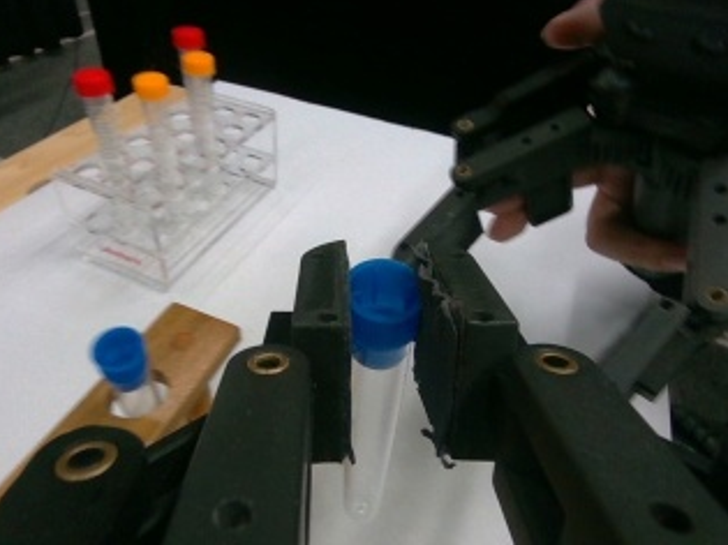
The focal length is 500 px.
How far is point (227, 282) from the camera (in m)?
0.358
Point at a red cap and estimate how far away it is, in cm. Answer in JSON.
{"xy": [91, 77], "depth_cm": 30.5}
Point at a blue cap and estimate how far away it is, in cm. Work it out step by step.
Pixel: (119, 347)
Endpoints: (120, 326), (120, 389)
Apparent span = 389 - 326 = 63 px
Physical span ≈ 2.0 cm
Distance from the camera = focal length × physical span / apparent span = 500 × 2.0 / 63 = 15.9 cm
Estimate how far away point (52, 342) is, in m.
0.311
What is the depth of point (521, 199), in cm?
18.8
